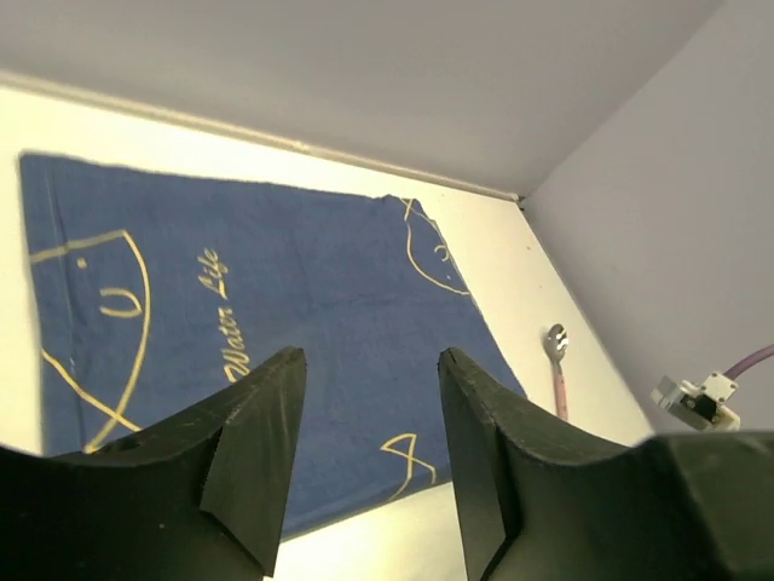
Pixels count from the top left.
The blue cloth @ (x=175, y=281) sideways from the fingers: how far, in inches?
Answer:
Left 8.0 in
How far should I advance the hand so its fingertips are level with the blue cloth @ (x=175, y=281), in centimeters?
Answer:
22.2 cm
